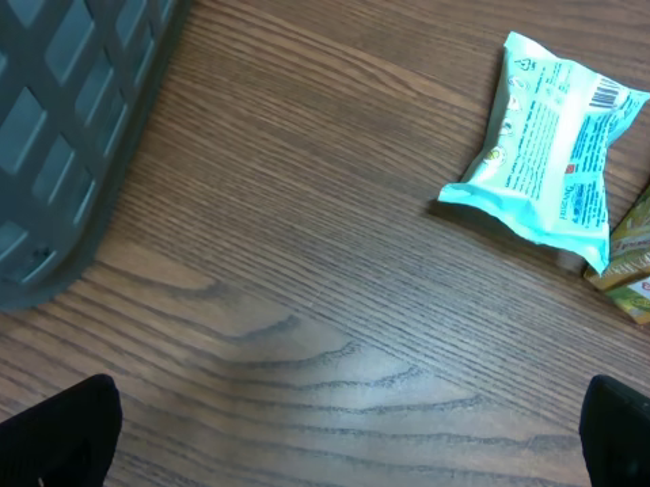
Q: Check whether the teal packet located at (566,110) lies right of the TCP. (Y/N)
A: Y.
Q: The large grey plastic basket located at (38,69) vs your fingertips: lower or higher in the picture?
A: Higher.
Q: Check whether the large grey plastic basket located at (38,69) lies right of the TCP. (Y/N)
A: N.
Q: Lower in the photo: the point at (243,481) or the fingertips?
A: The point at (243,481).
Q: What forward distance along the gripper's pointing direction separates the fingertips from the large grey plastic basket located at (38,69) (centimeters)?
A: 6.0 centimeters.
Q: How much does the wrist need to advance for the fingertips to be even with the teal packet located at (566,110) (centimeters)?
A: 17.1 centimeters.
